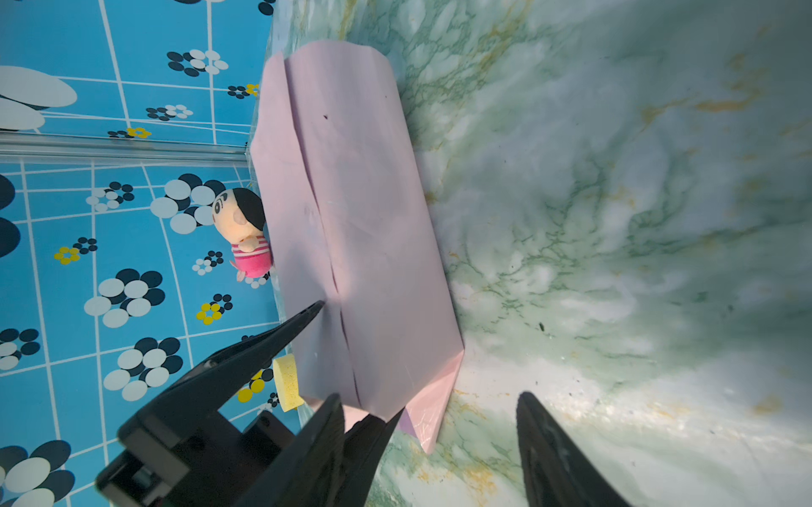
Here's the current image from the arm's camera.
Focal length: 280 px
1. Which lies at the greater depth: the pink-striped plush doll or the wrapping paper?
The pink-striped plush doll, it's more distant.
2. How long is the wrapping paper in reality, in mm?
It's about 203 mm long.
